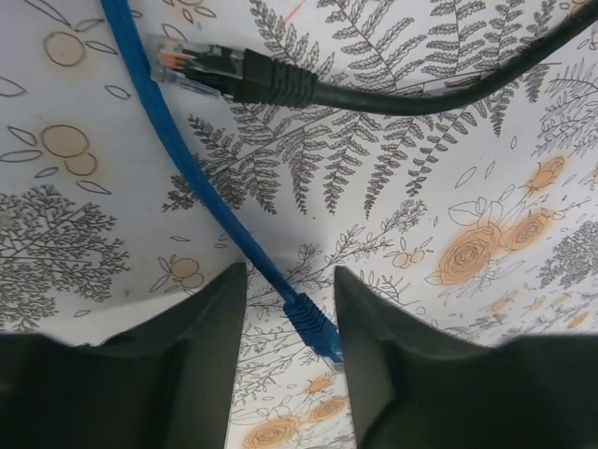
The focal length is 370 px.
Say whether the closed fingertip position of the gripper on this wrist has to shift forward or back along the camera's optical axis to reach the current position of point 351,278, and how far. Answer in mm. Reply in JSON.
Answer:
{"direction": "back", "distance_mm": 28}

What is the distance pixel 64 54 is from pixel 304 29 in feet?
0.209

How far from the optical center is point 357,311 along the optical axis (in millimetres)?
95

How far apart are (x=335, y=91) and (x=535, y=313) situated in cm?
27.0

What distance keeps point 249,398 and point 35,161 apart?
0.167m

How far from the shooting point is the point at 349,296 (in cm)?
10.5

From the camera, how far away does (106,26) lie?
0.089 meters

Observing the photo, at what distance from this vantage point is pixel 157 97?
100 millimetres

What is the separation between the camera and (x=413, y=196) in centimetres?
16.1

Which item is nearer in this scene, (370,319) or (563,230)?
(370,319)

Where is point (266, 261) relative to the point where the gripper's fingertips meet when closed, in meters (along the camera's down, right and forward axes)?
(-0.005, -0.009, -0.004)

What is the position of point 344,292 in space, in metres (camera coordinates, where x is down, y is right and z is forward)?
(0.020, 0.016, 0.112)

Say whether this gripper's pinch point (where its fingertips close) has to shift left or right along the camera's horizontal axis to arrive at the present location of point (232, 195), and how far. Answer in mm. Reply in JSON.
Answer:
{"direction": "left", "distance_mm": 20}

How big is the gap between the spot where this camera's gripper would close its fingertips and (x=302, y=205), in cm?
2.8

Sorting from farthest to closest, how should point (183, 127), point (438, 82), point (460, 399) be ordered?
point (438, 82) > point (183, 127) > point (460, 399)

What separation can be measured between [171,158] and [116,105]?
2.1cm

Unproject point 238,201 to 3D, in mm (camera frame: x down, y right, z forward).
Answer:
(-9, -19, 132)

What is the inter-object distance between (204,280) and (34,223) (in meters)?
0.061

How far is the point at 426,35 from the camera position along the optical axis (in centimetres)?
12.0

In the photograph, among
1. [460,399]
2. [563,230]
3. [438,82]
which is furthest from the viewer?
[563,230]

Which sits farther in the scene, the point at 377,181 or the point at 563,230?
the point at 563,230

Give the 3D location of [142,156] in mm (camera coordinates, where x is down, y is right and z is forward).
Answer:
(-22, -45, 111)

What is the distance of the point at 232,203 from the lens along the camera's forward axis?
0.131 meters

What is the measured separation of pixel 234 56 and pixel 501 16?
9.7cm

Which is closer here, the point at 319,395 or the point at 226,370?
the point at 226,370

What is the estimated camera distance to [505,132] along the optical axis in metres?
0.158

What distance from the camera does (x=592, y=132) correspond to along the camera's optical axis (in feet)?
0.589
